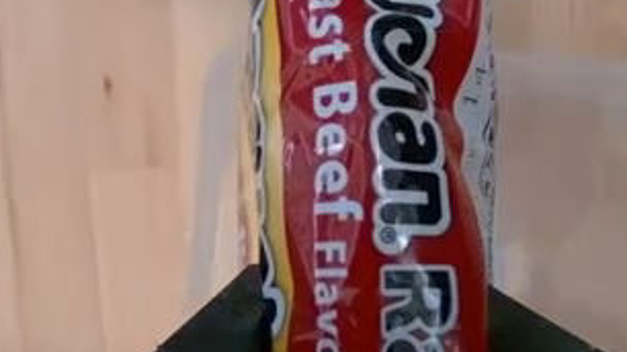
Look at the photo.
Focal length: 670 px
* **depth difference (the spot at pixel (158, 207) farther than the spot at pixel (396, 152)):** 20.9 centimeters
